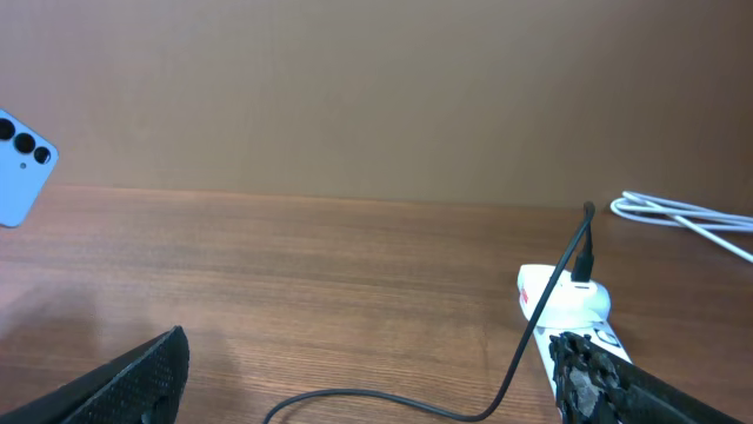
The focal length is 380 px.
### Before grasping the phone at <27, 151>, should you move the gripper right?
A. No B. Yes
A

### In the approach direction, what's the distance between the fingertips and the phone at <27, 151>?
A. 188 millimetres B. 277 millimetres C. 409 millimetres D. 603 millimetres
A

